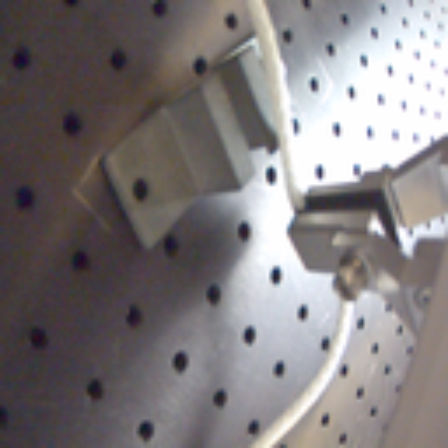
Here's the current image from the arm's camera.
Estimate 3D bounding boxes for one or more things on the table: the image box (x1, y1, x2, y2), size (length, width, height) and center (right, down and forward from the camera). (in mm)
- grey metal bracket: [105, 46, 276, 248], [54, 29, 29], [-10, -19, 126] mm

